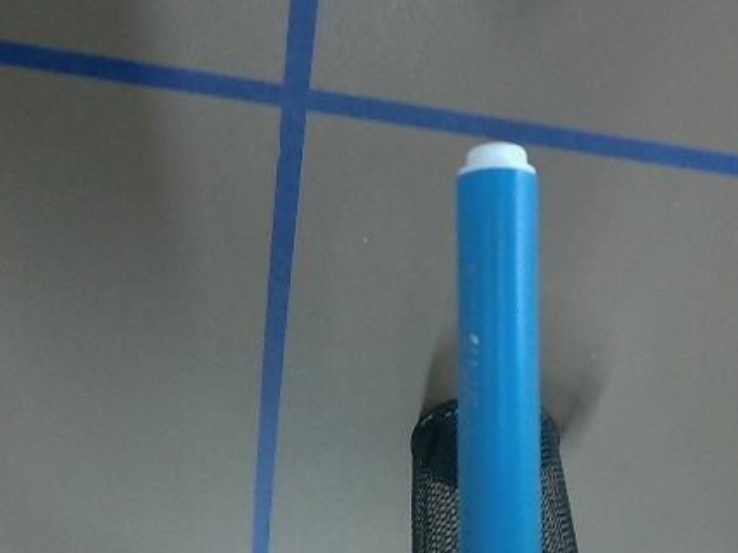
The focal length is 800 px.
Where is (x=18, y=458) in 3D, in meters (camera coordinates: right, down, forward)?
(-0.200, 0.105, 0.475)

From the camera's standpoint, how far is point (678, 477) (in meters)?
0.463

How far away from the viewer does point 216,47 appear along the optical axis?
30.5 cm

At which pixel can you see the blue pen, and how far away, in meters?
(498, 429), 0.129 meters

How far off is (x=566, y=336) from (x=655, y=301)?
4.7 centimetres

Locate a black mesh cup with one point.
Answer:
[436, 541]

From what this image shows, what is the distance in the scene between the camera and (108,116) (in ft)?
1.073

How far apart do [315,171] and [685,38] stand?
15.6 cm

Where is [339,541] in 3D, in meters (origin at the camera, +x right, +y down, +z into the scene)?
(-0.019, 0.171, 0.518)

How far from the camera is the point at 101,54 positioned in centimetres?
31.0

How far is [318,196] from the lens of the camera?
0.346m

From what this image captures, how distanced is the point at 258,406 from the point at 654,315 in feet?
0.697

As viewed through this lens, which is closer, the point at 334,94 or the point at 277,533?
the point at 334,94

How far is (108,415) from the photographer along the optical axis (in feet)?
1.466

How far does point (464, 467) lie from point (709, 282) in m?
0.275

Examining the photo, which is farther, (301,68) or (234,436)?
(234,436)

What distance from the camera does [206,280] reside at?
0.381m

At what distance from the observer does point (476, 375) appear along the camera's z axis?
0.430ft

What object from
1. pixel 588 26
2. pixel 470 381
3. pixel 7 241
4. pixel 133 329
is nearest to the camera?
pixel 470 381
